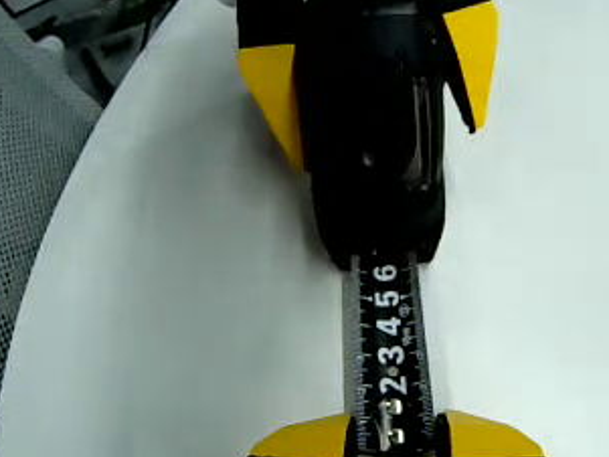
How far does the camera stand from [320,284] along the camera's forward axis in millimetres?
161

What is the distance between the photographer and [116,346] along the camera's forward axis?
16.2 centimetres

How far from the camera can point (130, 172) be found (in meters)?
0.226

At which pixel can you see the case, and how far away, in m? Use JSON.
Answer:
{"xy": [371, 144], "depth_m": 0.130}

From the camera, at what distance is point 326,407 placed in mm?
134

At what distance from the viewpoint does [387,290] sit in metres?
0.144

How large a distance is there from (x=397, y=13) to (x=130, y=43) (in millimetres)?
1476

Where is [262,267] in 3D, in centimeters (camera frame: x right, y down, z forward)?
(-1.7, 1.6, 17.0)

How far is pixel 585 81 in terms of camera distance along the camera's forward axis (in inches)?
7.74

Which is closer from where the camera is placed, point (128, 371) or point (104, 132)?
point (128, 371)

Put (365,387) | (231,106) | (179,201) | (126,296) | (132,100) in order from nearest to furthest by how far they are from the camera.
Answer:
(365,387), (126,296), (179,201), (231,106), (132,100)

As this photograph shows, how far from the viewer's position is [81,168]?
24.3 centimetres

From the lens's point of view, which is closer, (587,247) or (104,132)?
(587,247)

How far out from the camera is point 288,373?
0.472 feet

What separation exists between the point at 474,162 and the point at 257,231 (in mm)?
100

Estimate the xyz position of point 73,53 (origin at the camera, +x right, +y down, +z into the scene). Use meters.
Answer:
(-0.902, -0.618, 1.354)

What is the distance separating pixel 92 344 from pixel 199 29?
26.5 centimetres

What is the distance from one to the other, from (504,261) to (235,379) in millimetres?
109
